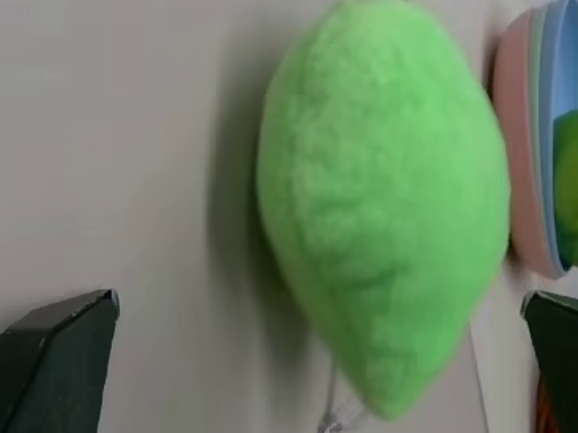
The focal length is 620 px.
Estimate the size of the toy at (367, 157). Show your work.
Actual size ≈ 7.2 cm
Opposite edges: (300, 37), (464, 329)
Size in pixels = √((464 − 300)² + (329 − 37)²) = 335 px
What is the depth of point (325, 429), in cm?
18.2
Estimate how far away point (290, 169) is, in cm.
12.2
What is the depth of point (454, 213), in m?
0.126
